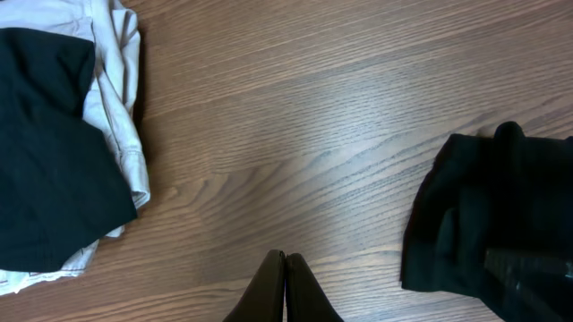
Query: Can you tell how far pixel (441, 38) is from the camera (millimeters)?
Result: Somewhere near 326 mm.
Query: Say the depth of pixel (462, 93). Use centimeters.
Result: The camera is 32.3 cm from pixel (462, 93).
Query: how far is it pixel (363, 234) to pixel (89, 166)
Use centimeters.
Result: Looks like 27.7 cm.
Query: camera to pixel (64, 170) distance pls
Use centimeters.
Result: I'd say 22.9 cm.
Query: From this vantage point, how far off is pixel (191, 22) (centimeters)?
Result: Somewhere near 34.9 cm.
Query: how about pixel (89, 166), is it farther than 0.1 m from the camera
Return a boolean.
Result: true
